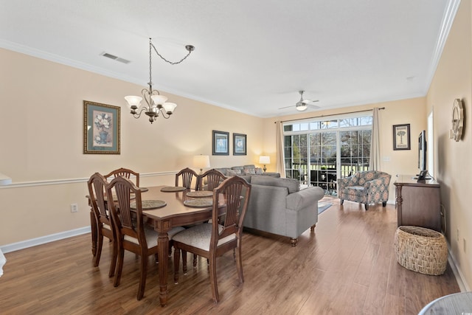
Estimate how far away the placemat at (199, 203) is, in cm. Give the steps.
Endpoints: (183, 203), (212, 202)
True span ≈ 29.0 cm
Apparent span = √((212 − 183)² + (203 − 202)²) = 29 px
Focal length ≈ 230 px
Distance = focal length × true span / apparent span = 230 × 29.0 / 29 = 230.0 cm
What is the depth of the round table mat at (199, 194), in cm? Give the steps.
Endpoints: (186, 194), (213, 194)
True span ≈ 32.5 cm
Apparent span = 213 − 186 = 27 px
Distance = focal length × true span / apparent span = 230 × 32.5 / 27 = 276.9 cm
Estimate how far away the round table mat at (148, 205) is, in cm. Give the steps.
Endpoints: (130, 204), (166, 204)
True span ≈ 35.4 cm
Apparent span = 166 − 130 = 36 px
Distance = focal length × true span / apparent span = 230 × 35.4 / 36 = 226.2 cm
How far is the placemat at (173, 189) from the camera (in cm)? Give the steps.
Endpoints: (160, 189), (186, 189)
True span ≈ 35.9 cm
Apparent span = 186 − 160 = 26 px
Distance = focal length × true span / apparent span = 230 × 35.9 / 26 = 317.6 cm
